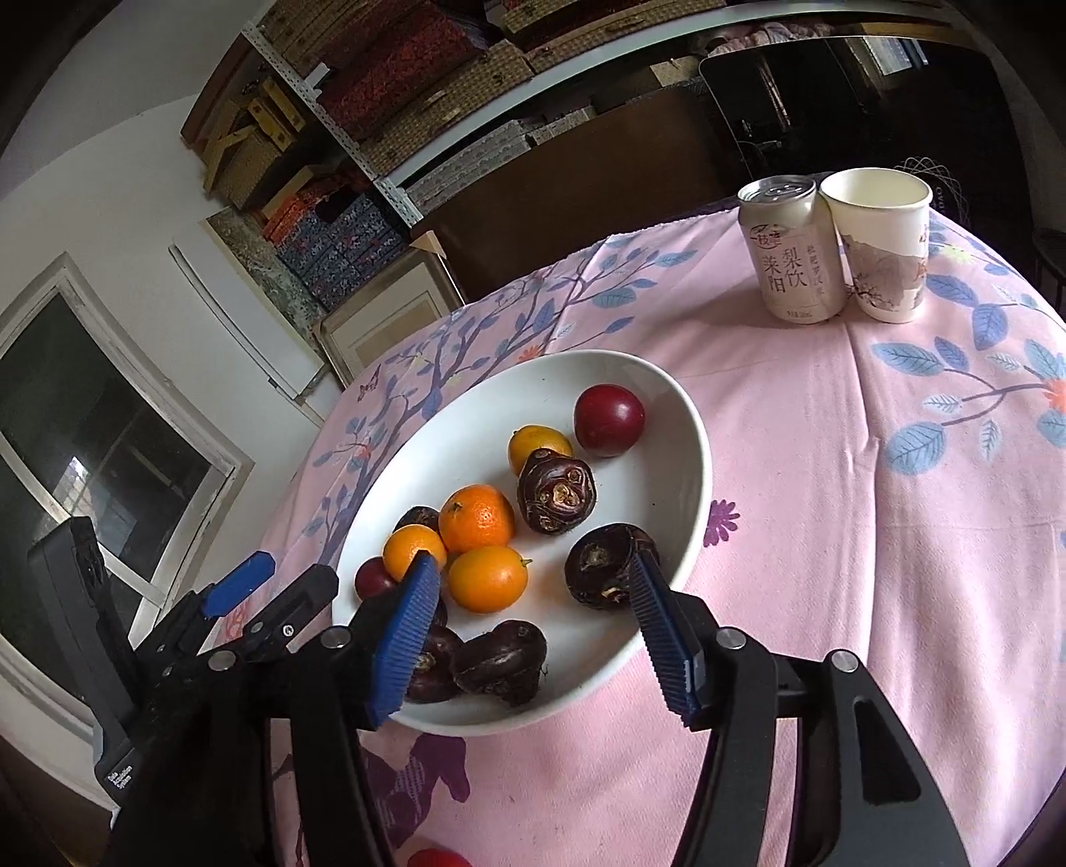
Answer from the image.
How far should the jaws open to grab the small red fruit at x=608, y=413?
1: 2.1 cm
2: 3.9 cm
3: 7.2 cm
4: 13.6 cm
2
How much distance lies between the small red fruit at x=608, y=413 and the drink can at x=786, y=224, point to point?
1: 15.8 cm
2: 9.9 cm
1
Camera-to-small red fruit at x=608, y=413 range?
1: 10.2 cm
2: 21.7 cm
2
